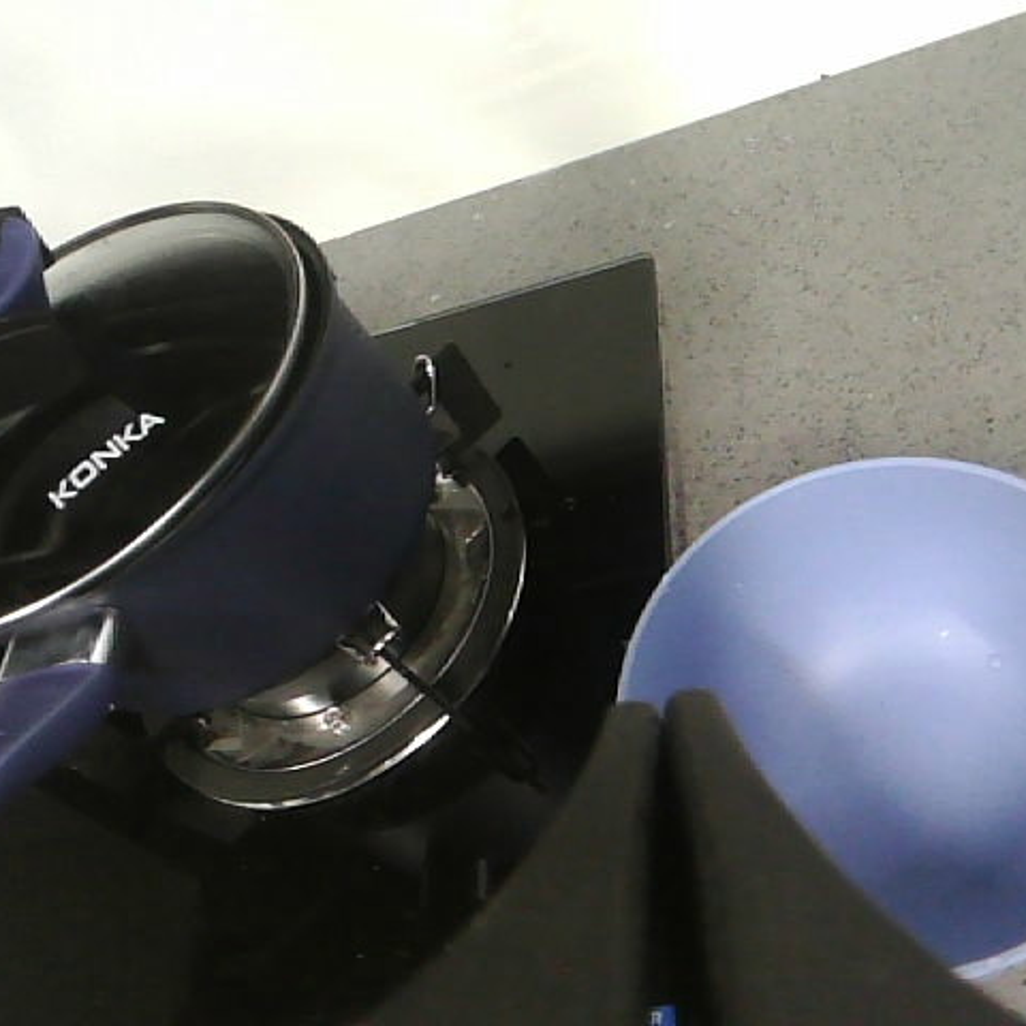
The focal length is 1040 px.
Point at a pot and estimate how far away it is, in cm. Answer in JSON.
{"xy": [204, 458], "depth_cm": 30.4}
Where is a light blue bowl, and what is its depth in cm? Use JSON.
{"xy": [941, 661], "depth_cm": 34.5}
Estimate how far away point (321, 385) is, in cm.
32.5
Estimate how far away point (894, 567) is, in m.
0.34
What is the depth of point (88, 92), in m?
0.54
